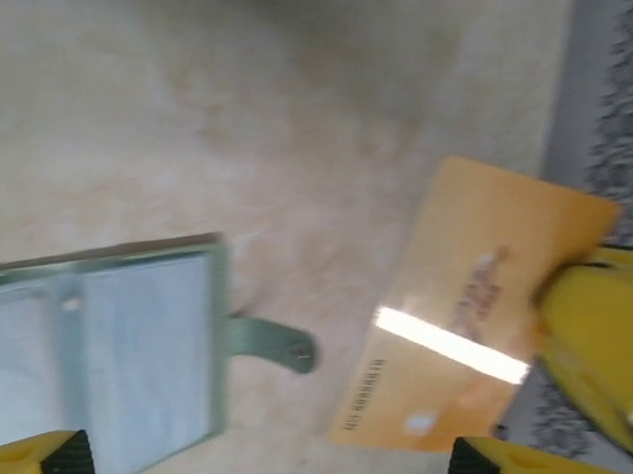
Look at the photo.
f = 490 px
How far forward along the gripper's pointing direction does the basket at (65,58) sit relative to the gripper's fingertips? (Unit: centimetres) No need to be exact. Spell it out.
basket not visible
